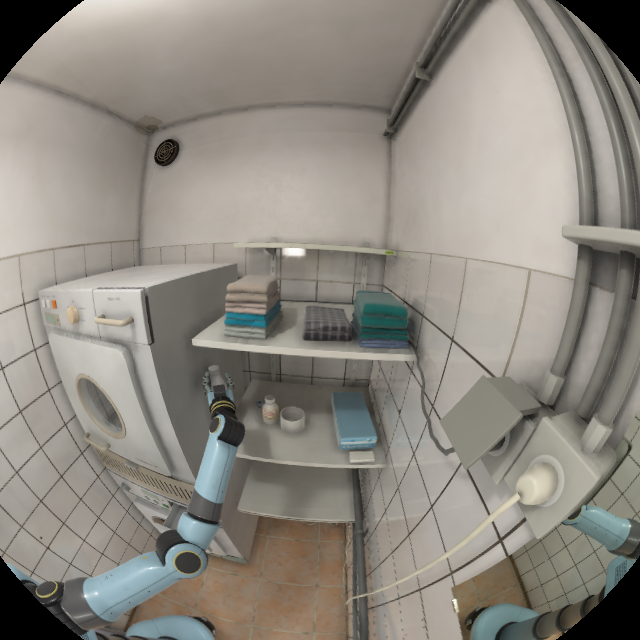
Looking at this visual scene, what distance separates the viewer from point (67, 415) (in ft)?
1.674

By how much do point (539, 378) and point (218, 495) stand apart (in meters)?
0.566

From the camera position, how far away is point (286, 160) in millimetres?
853

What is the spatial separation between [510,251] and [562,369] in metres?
0.177

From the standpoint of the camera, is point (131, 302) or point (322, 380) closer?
point (131, 302)

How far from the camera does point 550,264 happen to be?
0.567 feet

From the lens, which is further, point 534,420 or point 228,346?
point 228,346

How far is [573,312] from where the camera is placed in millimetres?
128

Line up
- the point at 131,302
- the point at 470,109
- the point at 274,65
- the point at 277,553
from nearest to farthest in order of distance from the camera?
the point at 470,109
the point at 131,302
the point at 274,65
the point at 277,553

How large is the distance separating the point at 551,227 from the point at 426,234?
0.397 meters

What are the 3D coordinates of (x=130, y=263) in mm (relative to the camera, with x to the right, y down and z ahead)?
(-954, -284, 920)

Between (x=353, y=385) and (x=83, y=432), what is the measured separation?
1.309 meters

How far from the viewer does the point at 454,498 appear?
28.7 cm

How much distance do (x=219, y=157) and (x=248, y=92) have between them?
330 millimetres

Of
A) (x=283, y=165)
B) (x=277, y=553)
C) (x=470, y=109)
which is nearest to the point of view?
(x=470, y=109)

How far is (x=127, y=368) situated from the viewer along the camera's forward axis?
41.9cm

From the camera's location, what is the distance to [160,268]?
0.775 meters

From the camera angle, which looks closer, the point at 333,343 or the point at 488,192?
the point at 488,192

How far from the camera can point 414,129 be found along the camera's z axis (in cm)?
54.0

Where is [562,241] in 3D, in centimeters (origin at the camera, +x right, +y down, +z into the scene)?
(25.7, -8.3, 15.0)

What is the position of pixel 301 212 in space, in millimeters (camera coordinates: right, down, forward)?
(-77, -445, 923)

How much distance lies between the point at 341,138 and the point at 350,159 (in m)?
0.110

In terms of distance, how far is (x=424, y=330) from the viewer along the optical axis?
546 millimetres
